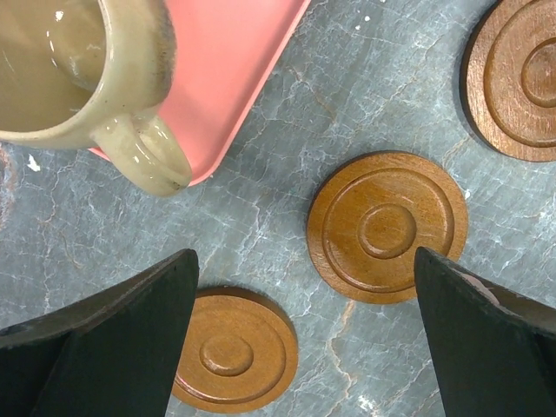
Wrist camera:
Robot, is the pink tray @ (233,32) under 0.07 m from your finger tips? no
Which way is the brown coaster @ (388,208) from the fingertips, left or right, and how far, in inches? right 2.2 in
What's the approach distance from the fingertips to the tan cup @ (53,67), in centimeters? 11.9 cm
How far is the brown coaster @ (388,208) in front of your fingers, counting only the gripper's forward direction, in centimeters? 8.0 cm
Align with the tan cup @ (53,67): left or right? left
